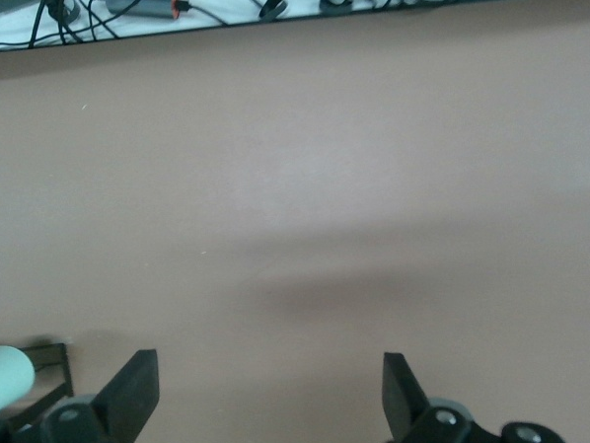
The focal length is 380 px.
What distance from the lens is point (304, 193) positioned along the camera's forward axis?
1.817ft

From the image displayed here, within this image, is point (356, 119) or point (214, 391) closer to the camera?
point (356, 119)

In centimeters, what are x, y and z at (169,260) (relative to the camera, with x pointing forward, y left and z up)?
(57.0, 18.7, -5.9)

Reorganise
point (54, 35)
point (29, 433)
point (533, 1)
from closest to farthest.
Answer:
point (29, 433) → point (533, 1) → point (54, 35)

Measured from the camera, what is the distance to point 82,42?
1.828 ft

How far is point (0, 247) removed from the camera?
22.93 inches

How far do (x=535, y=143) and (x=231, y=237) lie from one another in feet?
1.494

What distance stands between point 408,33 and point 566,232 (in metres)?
0.363

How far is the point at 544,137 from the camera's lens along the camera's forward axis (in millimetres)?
532

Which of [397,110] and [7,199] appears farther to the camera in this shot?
[7,199]

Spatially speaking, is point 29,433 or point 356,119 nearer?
point 29,433

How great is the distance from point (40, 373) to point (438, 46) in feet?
2.508

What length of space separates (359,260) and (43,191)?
483mm

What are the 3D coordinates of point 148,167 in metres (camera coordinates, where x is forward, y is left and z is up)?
(0.563, 0.216, 0.080)

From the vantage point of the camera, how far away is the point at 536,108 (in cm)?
53.0

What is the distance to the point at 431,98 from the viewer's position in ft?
1.761

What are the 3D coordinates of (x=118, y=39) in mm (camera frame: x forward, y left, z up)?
(555, 257, 265)

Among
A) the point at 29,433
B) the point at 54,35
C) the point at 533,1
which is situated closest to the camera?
the point at 29,433

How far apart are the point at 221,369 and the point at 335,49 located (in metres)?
0.499

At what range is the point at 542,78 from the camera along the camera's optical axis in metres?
0.527

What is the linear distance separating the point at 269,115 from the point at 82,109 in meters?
0.279

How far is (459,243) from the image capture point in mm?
547

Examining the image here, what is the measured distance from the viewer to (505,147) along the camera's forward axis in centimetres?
53.6
